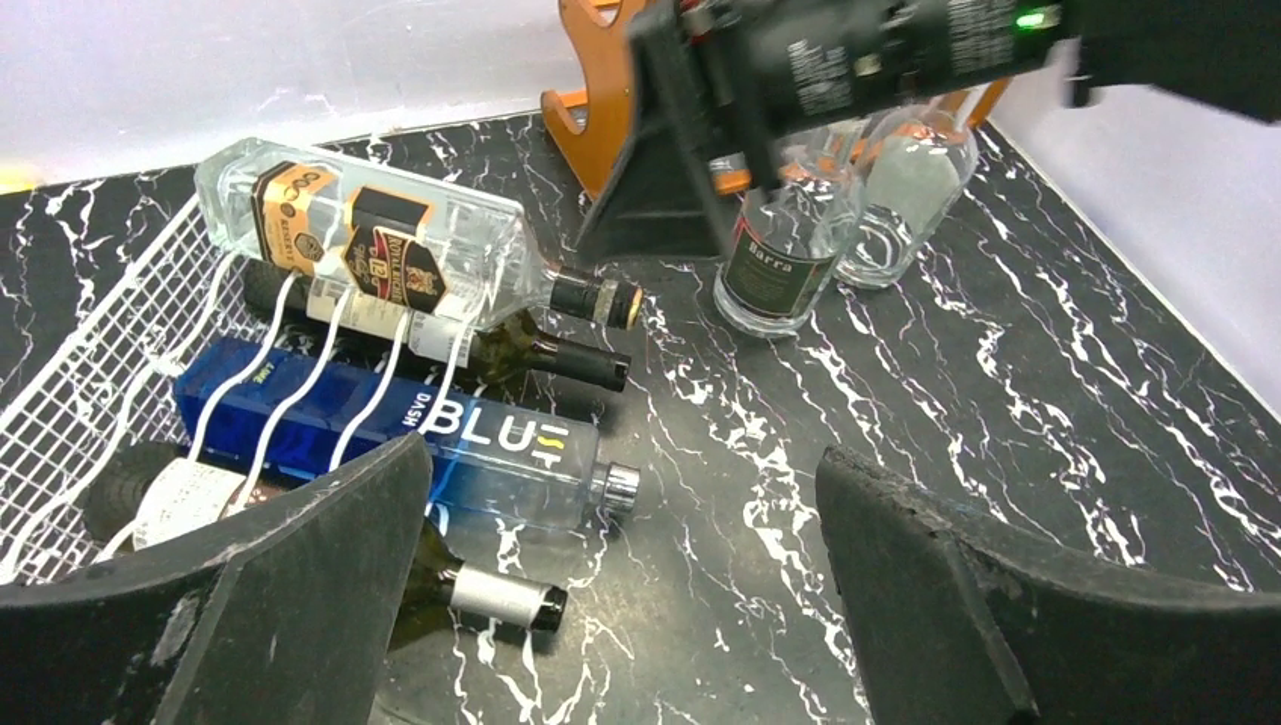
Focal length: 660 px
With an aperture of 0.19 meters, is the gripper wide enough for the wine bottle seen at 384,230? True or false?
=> True.
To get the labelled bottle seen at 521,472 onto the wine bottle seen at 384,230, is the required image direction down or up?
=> Up.
